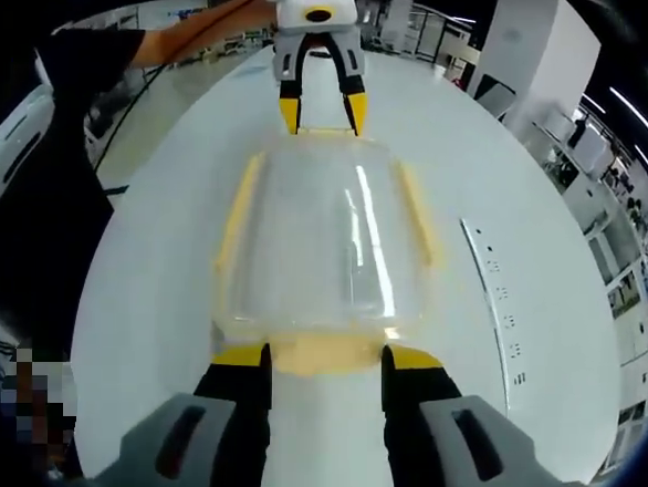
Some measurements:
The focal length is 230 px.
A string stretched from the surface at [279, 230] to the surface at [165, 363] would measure 19 cm.
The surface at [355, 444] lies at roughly 15 cm from the camera.
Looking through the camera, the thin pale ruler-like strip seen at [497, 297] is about 25 cm away.
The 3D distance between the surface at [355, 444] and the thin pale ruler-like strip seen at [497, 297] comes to 26 cm.
